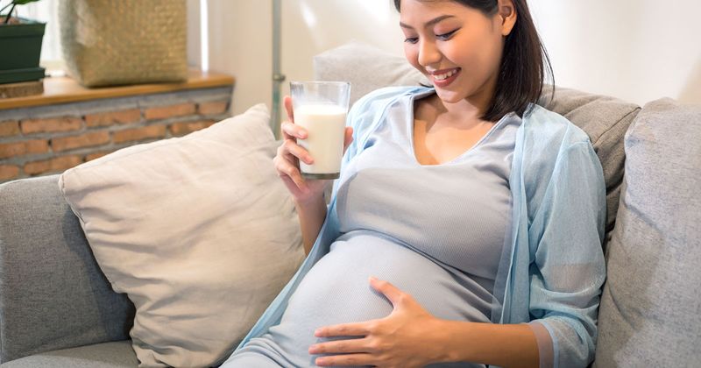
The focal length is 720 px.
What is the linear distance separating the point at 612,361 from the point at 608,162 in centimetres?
35

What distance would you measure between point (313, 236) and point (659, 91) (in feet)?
2.62

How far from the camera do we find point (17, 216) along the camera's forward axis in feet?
4.56

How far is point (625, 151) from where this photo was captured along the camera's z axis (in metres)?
1.26

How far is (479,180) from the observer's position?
1.31 metres

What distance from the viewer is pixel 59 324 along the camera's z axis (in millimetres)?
1443

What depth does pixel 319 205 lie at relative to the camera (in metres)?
1.47

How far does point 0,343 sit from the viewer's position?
142 centimetres

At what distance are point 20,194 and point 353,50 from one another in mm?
873

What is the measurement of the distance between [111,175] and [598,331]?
96 cm

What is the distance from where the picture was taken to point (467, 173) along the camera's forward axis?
4.34 feet

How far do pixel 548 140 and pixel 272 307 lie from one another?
0.60 metres

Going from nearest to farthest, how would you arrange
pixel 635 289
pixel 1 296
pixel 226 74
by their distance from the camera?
pixel 635 289 → pixel 1 296 → pixel 226 74

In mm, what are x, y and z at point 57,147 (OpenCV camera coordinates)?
(-1064, -132, 2629)

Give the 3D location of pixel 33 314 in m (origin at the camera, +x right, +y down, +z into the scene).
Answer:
(-0.62, 0.26, 1.41)

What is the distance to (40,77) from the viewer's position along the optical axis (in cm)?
255

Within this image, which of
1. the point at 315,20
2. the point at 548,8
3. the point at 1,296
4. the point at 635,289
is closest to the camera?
the point at 635,289

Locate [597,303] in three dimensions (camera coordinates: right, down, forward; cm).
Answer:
(42, 20, 124)

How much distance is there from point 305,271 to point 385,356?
0.33 meters

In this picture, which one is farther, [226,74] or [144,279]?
[226,74]

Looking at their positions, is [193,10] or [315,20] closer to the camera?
[315,20]

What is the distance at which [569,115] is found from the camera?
1.40 meters

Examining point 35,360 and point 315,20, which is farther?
point 315,20
